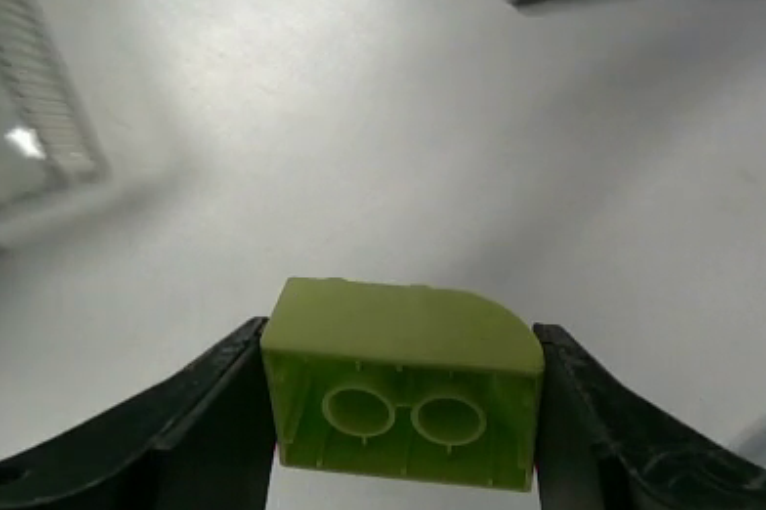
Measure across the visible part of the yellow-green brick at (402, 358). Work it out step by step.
Actual size ≈ 3.7 cm
Opposite edges: (391, 477), (410, 288)
Apparent size = √((410 - 391)² + (477 - 288)²) = 190 px
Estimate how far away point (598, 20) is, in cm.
33.6
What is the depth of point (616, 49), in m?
0.339
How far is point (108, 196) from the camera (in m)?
0.329
